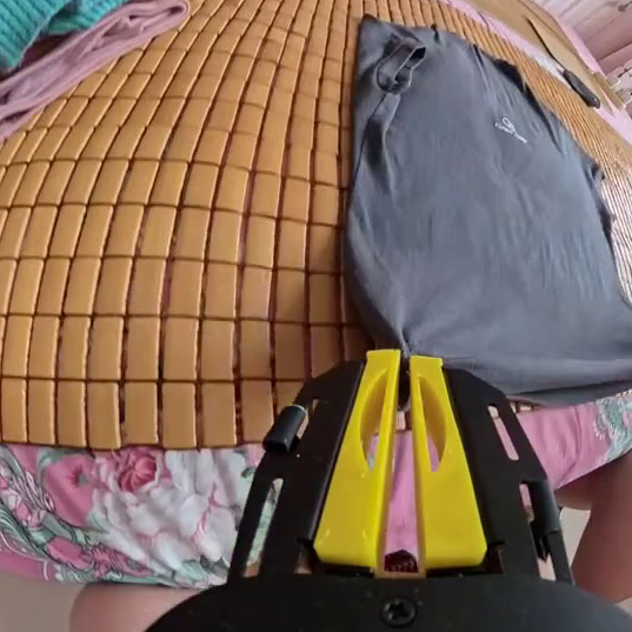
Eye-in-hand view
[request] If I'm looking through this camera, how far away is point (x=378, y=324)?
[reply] approximately 22.5 centimetres
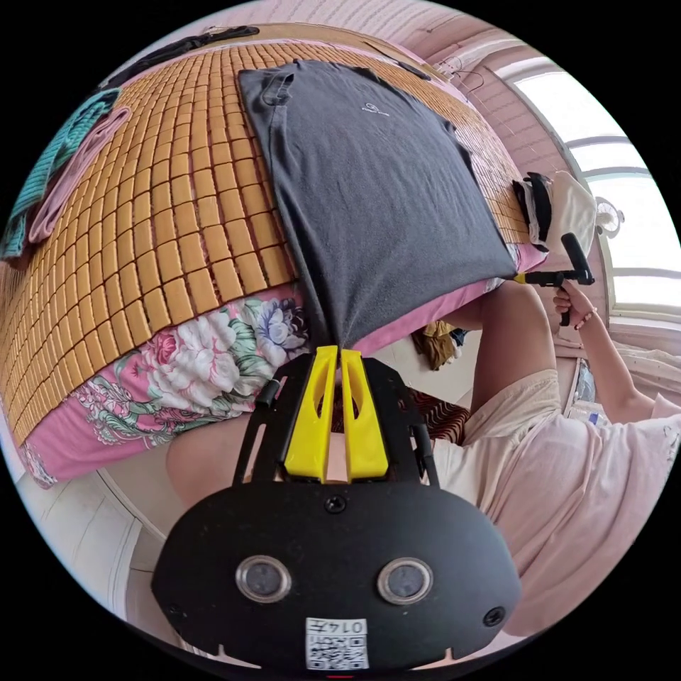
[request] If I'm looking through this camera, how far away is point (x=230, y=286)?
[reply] approximately 15.4 centimetres
